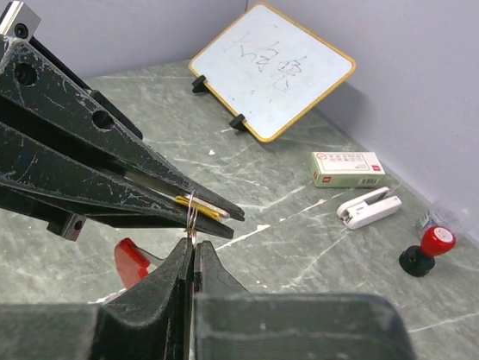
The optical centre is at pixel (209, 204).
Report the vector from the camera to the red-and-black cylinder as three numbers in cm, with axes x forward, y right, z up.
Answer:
(44.5, 28.8, -5.9)
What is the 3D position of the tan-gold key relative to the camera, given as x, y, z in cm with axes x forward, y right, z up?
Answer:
(15.9, -0.4, -0.1)
